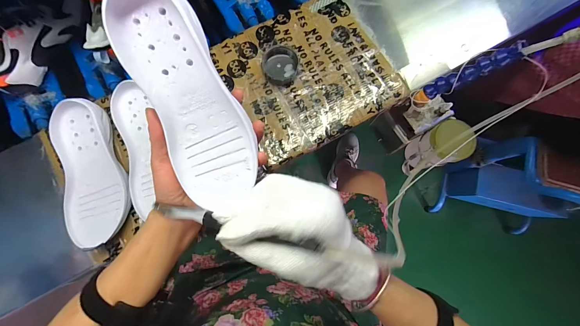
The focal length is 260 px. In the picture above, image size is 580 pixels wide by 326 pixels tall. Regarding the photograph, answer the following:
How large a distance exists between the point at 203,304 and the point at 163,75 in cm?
35.4

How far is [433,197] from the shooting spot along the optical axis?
1.158 m

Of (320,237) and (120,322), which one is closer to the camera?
(320,237)

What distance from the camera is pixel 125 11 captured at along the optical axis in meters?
0.223

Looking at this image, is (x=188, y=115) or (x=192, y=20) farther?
(x=188, y=115)

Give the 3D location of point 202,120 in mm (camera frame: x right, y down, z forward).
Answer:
(-91, -44, 271)

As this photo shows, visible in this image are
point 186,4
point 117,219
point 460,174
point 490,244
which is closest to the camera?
point 186,4

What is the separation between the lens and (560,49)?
0.602 meters

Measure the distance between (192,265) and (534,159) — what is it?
896 millimetres

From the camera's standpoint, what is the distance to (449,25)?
3.910 ft

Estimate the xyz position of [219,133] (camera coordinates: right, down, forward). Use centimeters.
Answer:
(-7.5, -3.2, 27.8)

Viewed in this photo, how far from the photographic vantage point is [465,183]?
3.290ft

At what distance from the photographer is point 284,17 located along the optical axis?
0.470 m

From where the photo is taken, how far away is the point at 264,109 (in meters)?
0.440

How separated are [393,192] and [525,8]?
1023 millimetres

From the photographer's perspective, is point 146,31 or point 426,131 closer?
point 146,31

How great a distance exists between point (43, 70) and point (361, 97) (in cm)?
55.4

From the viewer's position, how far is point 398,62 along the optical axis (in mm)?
1173

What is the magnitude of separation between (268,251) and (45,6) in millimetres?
576

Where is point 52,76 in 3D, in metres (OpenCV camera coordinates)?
(-0.429, -0.157, 0.474)

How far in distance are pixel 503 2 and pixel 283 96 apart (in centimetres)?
146.0

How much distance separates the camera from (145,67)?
240mm

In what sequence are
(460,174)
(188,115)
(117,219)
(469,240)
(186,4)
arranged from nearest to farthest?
(186,4), (188,115), (117,219), (460,174), (469,240)
